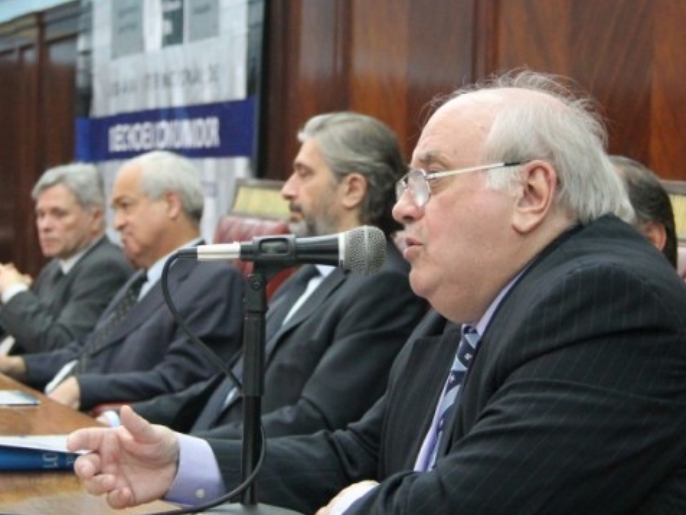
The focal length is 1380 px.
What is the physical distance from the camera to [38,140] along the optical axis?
6.98 meters

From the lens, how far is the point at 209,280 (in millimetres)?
3645

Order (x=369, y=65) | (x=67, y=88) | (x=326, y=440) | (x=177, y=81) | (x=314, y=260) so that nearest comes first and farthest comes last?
1. (x=314, y=260)
2. (x=326, y=440)
3. (x=369, y=65)
4. (x=177, y=81)
5. (x=67, y=88)

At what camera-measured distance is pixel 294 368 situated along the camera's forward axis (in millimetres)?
2877

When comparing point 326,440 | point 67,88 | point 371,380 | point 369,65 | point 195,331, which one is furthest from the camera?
point 67,88

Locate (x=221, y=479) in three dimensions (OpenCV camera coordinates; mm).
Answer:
(-170, 310, 1924)

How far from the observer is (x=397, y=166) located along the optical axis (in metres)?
3.15

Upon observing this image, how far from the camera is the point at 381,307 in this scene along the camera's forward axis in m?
2.73

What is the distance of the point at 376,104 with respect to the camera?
4249 mm

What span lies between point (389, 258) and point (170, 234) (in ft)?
4.41

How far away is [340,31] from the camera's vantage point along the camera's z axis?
442 cm

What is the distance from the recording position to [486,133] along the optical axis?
5.75 ft

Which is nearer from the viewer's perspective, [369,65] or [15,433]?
[15,433]

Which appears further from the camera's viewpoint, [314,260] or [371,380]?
[371,380]

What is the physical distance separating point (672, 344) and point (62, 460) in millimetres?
1018

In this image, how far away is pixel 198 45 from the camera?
5083mm

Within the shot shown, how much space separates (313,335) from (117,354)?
117cm

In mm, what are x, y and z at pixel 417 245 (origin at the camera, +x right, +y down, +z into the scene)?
(98, -15, 1828)

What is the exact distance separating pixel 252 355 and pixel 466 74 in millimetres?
2167

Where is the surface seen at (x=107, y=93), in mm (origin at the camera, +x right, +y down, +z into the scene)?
(-1016, -708, 5930)

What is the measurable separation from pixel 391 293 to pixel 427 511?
1.25m

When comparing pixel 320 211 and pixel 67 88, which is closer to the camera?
pixel 320 211

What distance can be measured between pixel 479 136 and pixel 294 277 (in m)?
1.52
